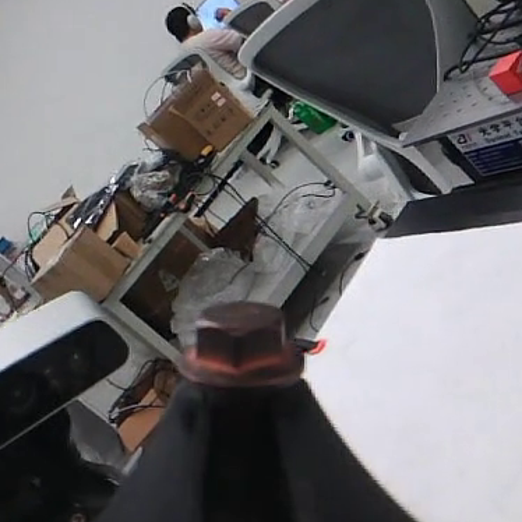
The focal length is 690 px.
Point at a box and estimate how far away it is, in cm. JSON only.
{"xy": [87, 265], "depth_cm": 227.2}
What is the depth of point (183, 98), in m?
2.516
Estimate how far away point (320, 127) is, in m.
3.706
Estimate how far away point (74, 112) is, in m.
4.085
